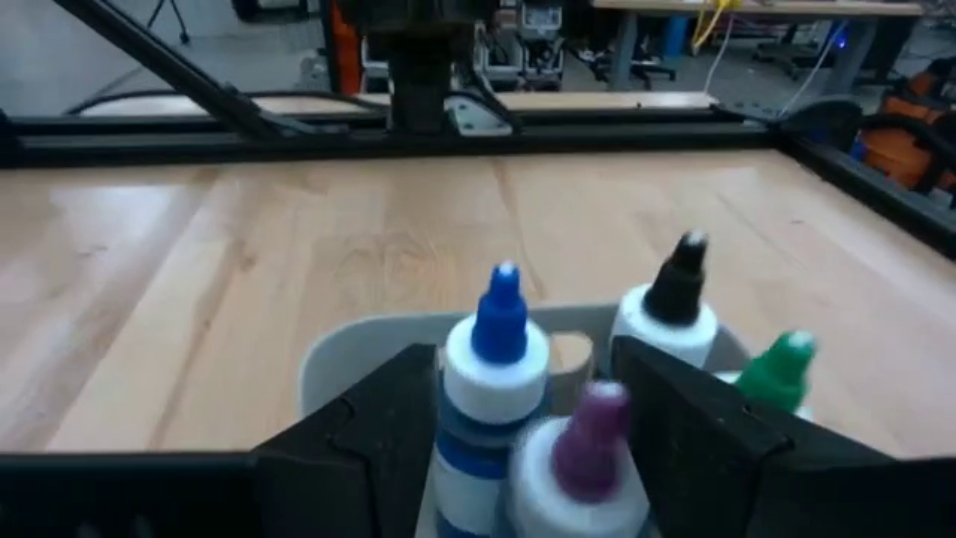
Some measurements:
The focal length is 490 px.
Input: If a crop box centered on the green-tipped bottle near (771, 381) were slid until it was centered on the purple-tipped bottle near (575, 490), would it slide right or left?
(A) left
(B) right
Output: (A) left
Input: Reading this photo left to right like a line of text, which comes first, the green-tipped bottle near (771, 381) or the blue-tipped?
(A) the blue-tipped
(B) the green-tipped bottle
Output: (A) the blue-tipped
Input: With scissors working down from the picture's top, which of the blue-tipped or the purple-tipped bottle near (575, 490) do they reach first?
(A) the blue-tipped
(B) the purple-tipped bottle
Output: (A) the blue-tipped
